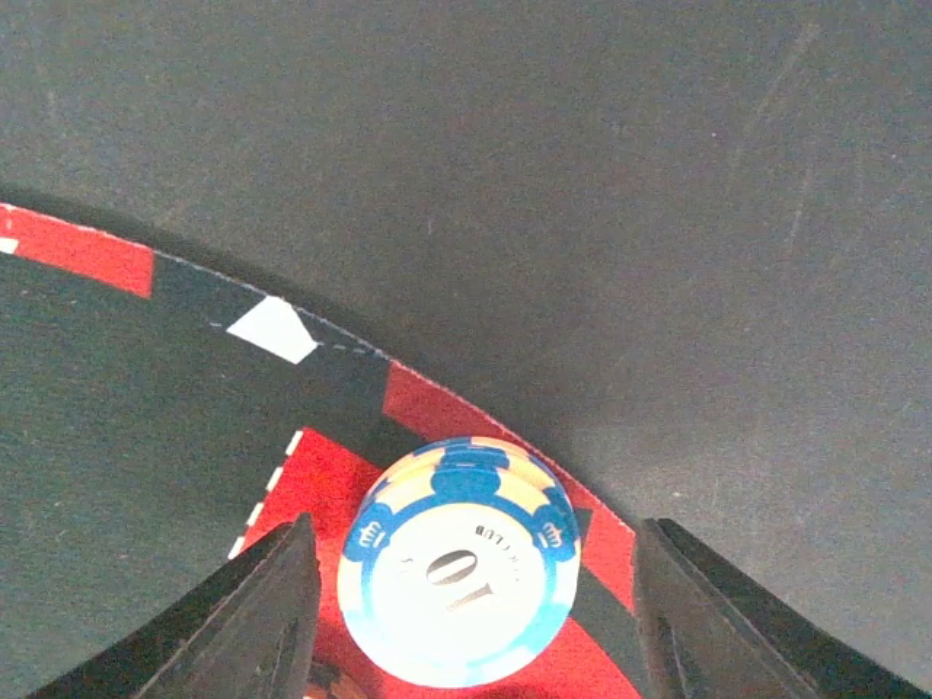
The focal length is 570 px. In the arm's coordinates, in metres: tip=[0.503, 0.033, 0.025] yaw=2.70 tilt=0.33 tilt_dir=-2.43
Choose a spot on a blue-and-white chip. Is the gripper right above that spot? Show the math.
Blue-and-white chip: at (457, 575)
Spot straight below the gripper: (476, 549)
Error right in the image ≈ -0.003 m
Error up in the image ≈ -0.003 m
Image right, in the arm's axes = (cos(yaw), sin(yaw)) = (cos(2.70), sin(2.70)) = (-0.904, 0.427)
Image up, in the arm's axes = (-sin(yaw), cos(yaw)) = (-0.427, -0.904)
Move = error right * image right + error up * image up = -0.003 * (-0.904, 0.427) + (-0.003) * (-0.427, -0.904) = (0.004, 0.001) m
New position = tip + move = (0.503, 0.033) + (0.004, 0.001) = (0.507, 0.034) m
Length of the move = sqrt(0.004^2 + 0.001^2) = 0.004 m
Lined up (within 0.02 m)? 0.004 < 0.02, so yes
